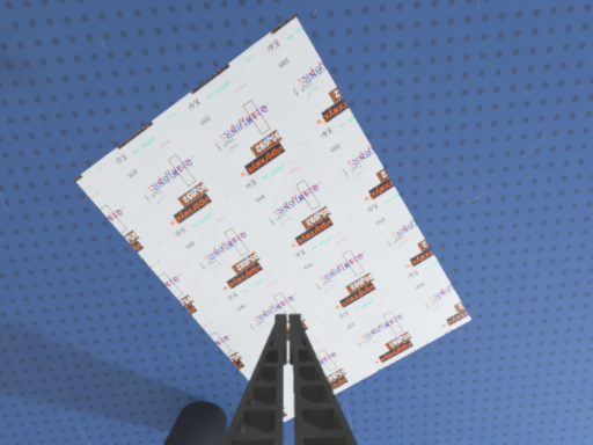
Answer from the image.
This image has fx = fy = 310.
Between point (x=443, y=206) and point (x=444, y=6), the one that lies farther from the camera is point (x=443, y=206).
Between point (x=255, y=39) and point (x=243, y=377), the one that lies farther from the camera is point (x=243, y=377).
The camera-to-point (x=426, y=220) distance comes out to 10 inches.
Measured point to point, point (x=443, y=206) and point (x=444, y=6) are 6 inches apart.
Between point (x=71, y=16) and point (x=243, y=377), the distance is 13 inches.
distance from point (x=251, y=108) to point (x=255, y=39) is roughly 2 inches
